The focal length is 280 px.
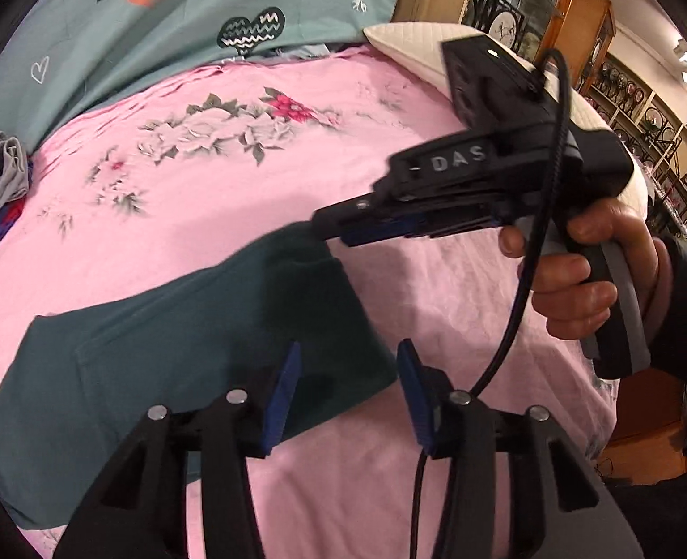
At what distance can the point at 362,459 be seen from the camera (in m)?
0.142

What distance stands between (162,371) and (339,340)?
0.397 feet

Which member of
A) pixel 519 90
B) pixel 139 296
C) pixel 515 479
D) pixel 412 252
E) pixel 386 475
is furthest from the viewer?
pixel 412 252

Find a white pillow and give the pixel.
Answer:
(415, 40)

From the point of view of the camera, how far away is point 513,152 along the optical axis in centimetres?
8.0

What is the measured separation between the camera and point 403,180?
0.363 feet

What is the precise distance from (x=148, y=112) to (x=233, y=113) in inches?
6.18

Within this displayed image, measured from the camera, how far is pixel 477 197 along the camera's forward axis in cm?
11.0

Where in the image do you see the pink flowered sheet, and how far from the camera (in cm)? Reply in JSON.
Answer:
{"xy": [258, 192], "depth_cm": 24.4}

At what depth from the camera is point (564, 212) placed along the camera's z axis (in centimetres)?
9.6

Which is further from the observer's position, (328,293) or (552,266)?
(328,293)

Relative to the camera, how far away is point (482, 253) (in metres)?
0.246

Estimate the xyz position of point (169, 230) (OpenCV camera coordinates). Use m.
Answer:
(-0.158, -0.044, 0.210)

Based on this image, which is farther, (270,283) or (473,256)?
(473,256)

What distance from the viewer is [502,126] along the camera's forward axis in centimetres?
8.0

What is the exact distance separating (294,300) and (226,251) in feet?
0.282

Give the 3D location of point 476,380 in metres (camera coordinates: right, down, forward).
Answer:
(0.096, 0.074, 0.174)

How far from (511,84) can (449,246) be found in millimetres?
167

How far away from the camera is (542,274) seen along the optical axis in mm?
110
